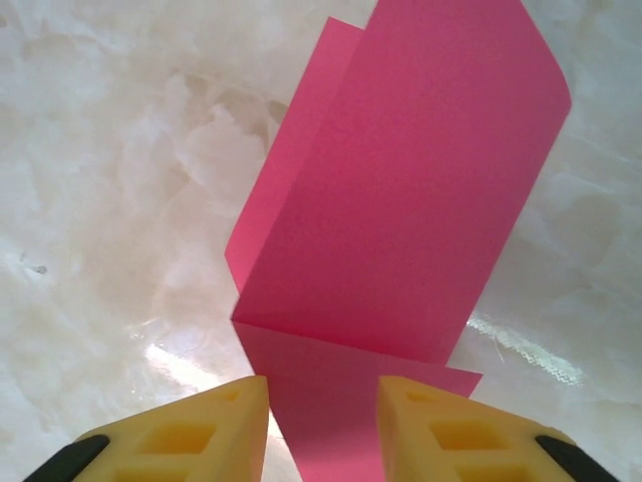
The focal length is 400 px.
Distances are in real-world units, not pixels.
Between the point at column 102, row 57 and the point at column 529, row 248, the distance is 18 cm.
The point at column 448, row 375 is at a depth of 11 cm.
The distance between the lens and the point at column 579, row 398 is 14 cm.
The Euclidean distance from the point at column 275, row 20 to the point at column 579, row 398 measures 18 cm.
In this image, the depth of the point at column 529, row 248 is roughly 14 cm.
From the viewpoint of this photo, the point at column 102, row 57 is 16 cm away.
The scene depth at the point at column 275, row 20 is 15 cm.
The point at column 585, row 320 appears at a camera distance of 14 cm.
